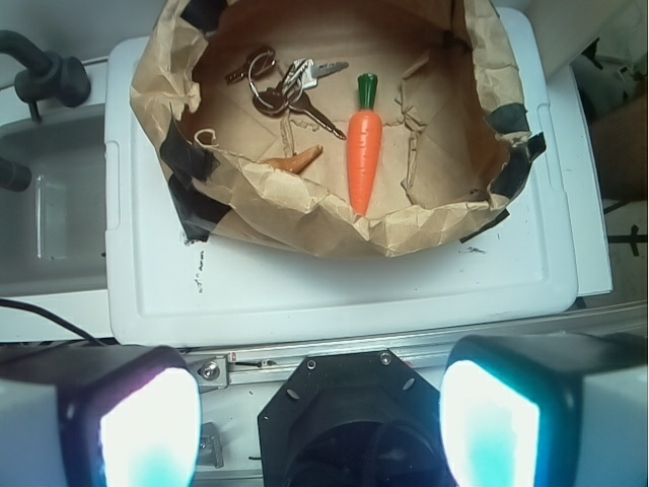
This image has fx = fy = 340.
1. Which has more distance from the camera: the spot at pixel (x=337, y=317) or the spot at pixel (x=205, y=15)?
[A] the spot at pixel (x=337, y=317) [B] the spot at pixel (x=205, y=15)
A
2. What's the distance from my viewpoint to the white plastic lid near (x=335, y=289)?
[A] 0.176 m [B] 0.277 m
B
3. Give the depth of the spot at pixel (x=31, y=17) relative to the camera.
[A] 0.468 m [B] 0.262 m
B
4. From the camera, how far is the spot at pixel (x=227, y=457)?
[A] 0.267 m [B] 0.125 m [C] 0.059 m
A
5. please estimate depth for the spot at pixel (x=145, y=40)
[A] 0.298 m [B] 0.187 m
A
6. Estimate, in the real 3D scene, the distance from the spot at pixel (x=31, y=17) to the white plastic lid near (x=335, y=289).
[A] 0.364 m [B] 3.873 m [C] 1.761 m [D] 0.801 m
A
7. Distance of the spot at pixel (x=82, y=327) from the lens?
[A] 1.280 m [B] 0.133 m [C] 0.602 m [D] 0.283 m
D
